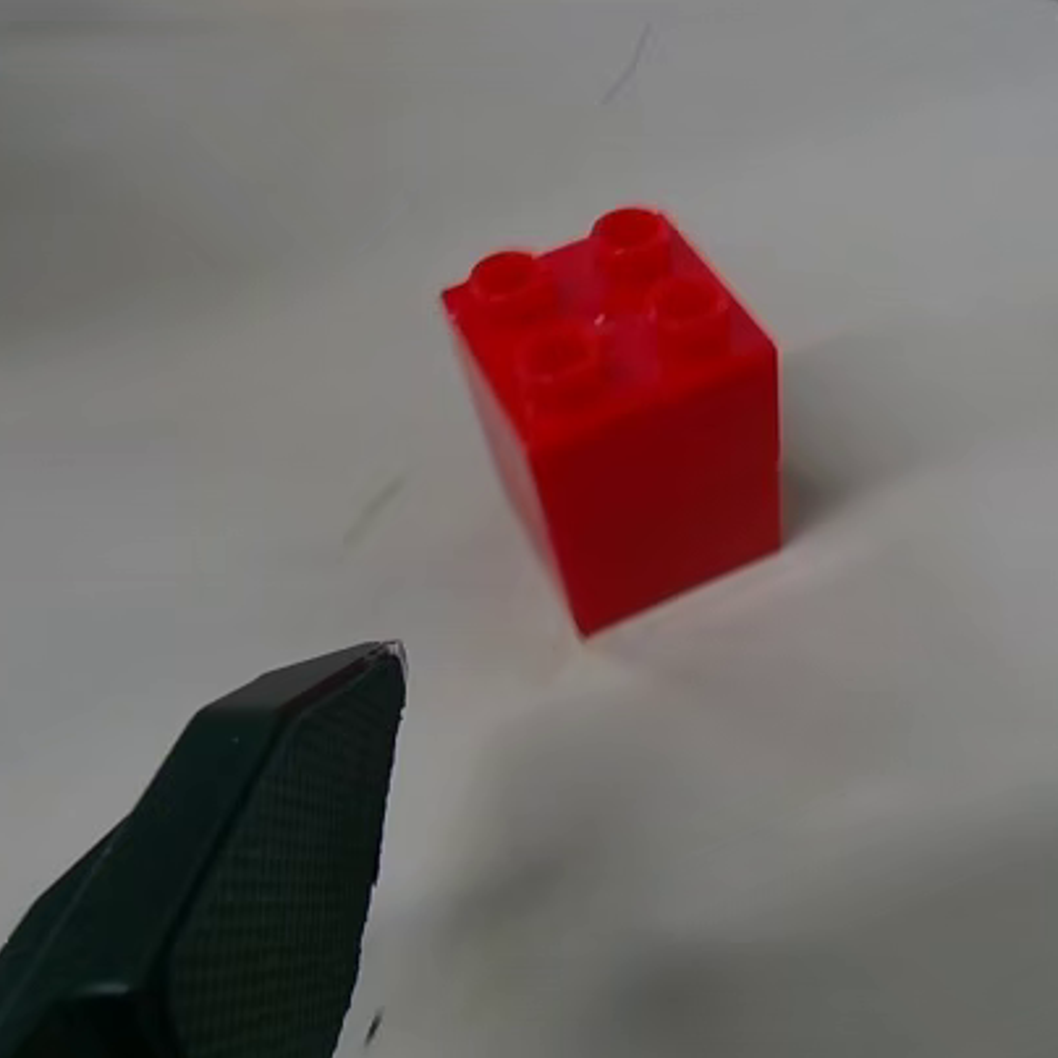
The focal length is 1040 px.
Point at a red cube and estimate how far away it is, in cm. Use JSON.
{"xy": [621, 375], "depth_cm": 12.1}
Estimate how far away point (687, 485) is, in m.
0.129
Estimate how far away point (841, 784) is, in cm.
12.2
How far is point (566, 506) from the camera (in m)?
0.123
